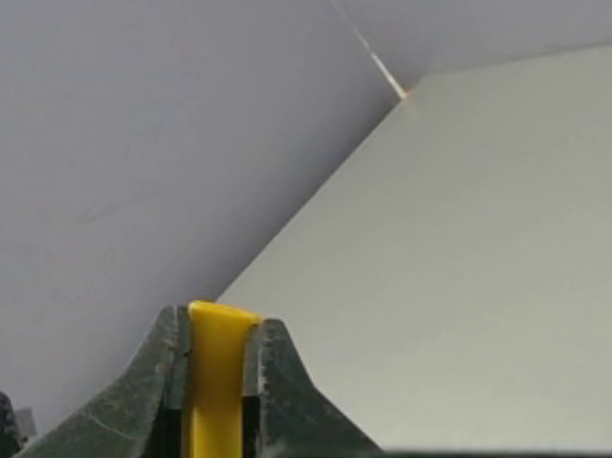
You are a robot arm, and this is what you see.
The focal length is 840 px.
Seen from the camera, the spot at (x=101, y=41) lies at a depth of 33.2 in.
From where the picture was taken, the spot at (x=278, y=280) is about 32.1 in away.
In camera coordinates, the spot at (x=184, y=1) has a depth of 34.9 in.
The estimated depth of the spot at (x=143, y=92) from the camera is 34.2 in.
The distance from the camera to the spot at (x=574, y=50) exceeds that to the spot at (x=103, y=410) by 27.7 in.
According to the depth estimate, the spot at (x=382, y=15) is 37.3 in from the camera.
